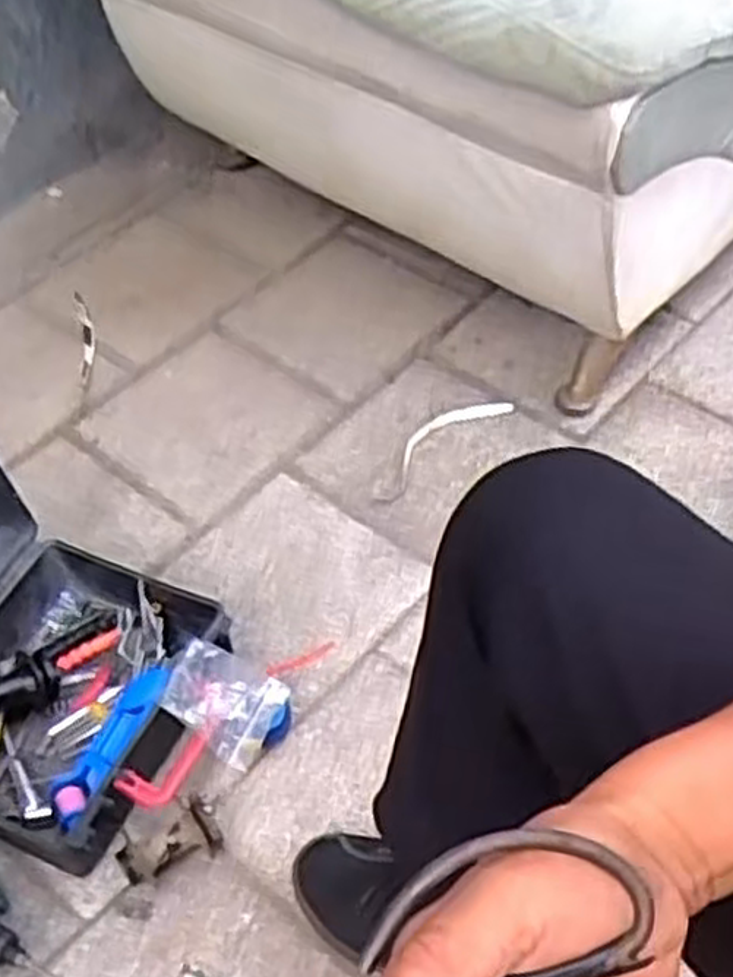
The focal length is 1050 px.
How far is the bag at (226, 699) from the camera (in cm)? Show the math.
Edge pixels: (178, 652), (272, 747)
Actual size ≈ 12.7 cm
Apparent size = sqrt((272 - 178)^2 + (747 - 652)^2) = 134 px
Distance = focal length * actual size / apparent size = 1050 * 12.7 / 134 = 99.5 cm
